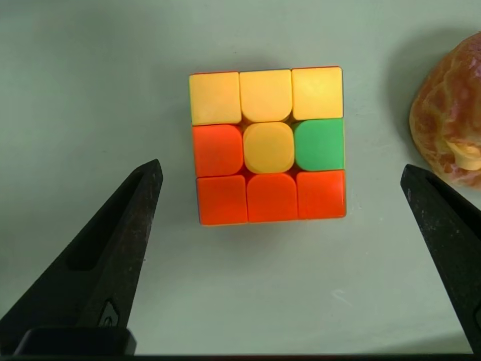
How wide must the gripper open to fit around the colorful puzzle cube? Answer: 55 mm
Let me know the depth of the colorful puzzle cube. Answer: 118 mm
